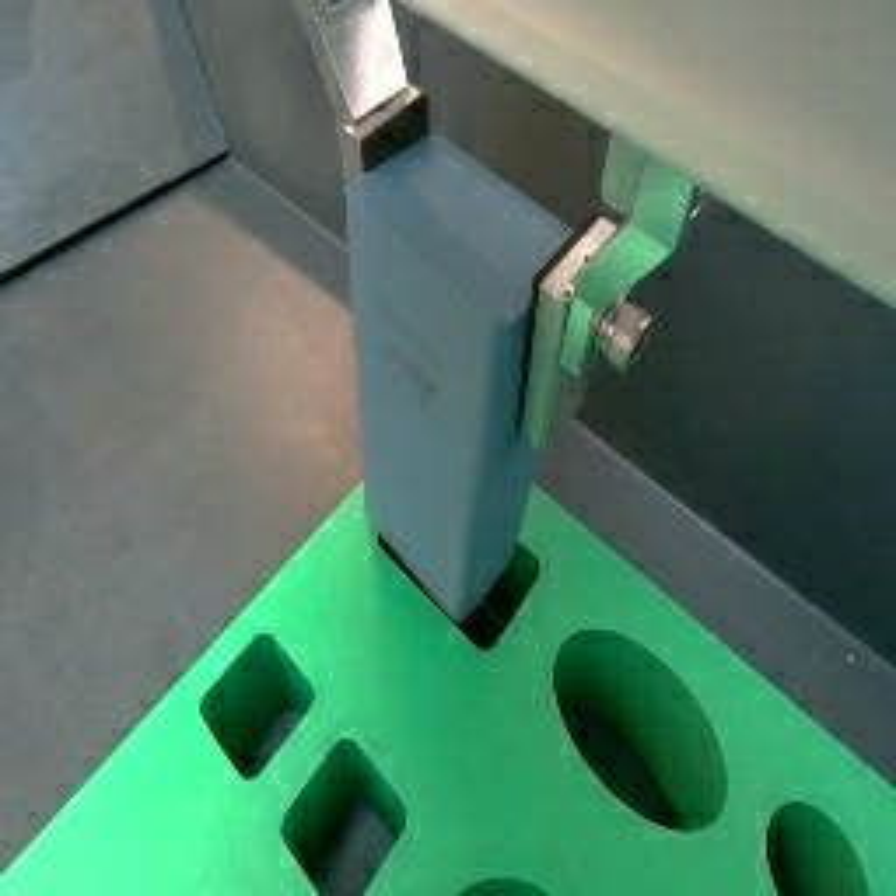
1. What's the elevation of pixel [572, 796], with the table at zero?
Roughly 49 mm.
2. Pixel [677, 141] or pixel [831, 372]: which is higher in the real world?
Pixel [677, 141].
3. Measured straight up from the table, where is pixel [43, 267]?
Roughly 0 mm.
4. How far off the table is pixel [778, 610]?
Roughly 0 mm.
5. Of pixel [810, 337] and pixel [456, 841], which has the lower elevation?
Pixel [456, 841].
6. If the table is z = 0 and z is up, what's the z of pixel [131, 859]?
Roughly 48 mm.
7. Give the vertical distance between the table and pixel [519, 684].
Roughly 49 mm.
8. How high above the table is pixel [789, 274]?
Roughly 92 mm.
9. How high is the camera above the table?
Roughly 216 mm.
